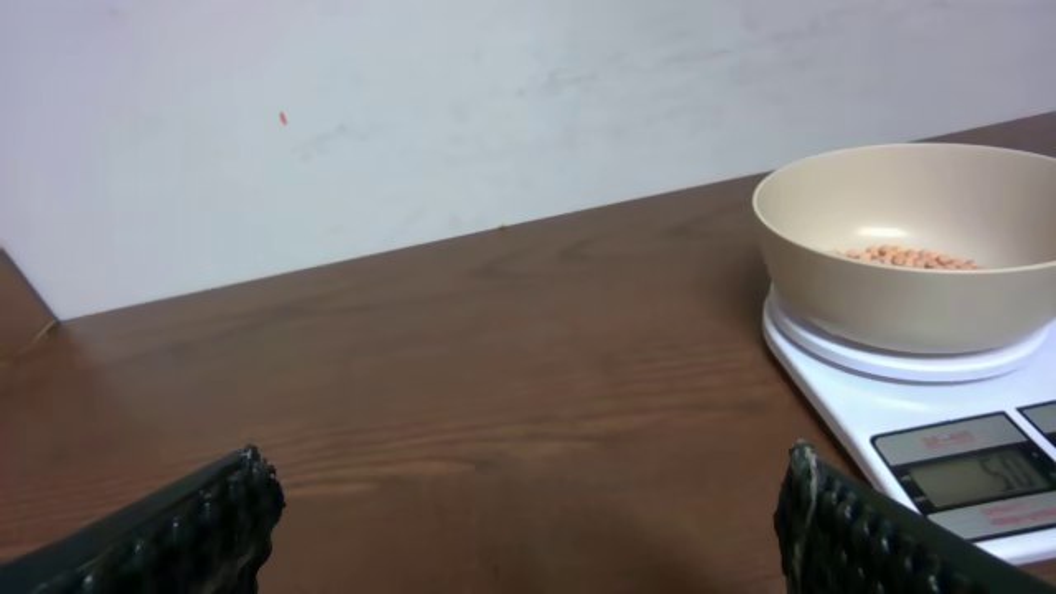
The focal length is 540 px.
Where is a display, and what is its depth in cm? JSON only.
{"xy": [966, 479], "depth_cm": 23.5}
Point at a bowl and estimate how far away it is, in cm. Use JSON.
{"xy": [951, 198], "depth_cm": 33.5}
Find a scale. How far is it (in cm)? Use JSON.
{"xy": [941, 421], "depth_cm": 25.8}
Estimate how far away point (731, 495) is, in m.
0.27
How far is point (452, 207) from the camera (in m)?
0.59
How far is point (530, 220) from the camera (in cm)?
61.2
